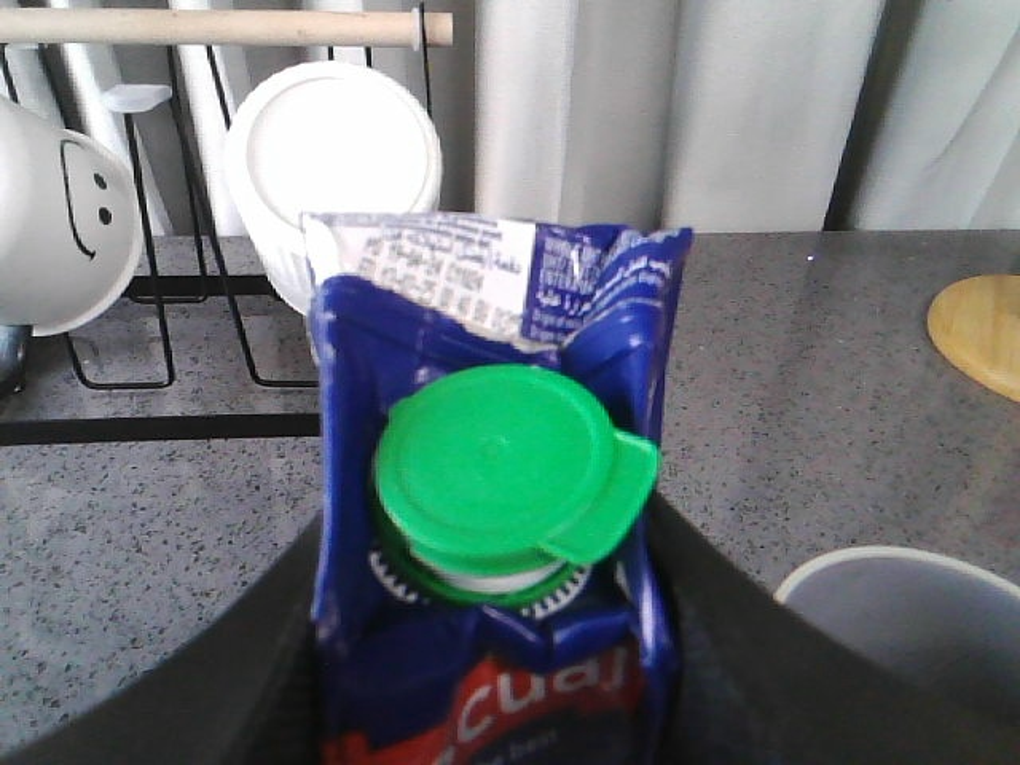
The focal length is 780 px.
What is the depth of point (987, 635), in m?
0.208
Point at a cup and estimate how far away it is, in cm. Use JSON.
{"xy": [69, 206], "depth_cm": 28.5}
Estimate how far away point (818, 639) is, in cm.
7.5
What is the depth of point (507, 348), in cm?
10.2
